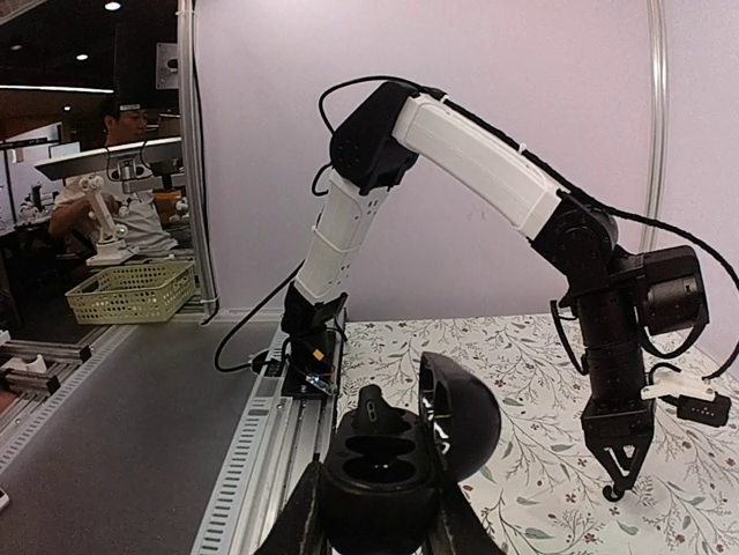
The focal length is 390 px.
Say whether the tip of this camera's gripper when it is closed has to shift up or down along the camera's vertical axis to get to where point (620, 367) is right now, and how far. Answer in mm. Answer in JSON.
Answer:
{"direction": "down", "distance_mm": 28}

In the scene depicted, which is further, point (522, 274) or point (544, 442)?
point (522, 274)

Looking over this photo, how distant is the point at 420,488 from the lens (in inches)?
2.72

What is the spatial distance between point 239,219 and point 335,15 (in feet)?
1.482

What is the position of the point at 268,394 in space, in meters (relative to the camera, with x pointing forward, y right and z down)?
(0.557, -0.153, 0.179)

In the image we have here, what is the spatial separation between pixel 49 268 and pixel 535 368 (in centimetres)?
415.3

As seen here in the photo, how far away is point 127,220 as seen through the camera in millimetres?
1206

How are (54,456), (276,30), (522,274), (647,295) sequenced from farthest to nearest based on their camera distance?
(522,274) > (276,30) > (54,456) > (647,295)

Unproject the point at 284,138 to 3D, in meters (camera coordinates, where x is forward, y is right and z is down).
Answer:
(0.722, -0.168, -0.265)

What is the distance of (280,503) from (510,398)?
35.1cm

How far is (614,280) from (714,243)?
0.560 metres

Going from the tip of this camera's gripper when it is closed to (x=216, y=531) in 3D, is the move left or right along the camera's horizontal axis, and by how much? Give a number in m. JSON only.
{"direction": "left", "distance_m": 0.160}

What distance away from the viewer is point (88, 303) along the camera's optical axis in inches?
30.14

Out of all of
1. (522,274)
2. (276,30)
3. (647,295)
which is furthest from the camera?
(522,274)

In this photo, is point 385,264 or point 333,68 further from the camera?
point 385,264

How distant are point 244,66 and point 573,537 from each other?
2.918ft

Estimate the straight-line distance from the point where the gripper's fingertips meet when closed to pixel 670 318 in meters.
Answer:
0.295

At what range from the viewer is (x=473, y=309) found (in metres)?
0.854

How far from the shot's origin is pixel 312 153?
2.409ft

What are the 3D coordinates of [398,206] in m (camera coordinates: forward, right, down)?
(0.774, 0.056, -0.136)

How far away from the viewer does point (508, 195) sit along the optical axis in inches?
12.82

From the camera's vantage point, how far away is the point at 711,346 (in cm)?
57.0

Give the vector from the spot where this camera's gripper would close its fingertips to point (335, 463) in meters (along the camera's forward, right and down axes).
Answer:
(-0.017, -0.009, -0.013)

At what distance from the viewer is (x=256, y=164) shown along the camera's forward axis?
0.738m

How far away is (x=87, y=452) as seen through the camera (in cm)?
40.2

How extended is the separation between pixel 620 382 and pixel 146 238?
146.5cm
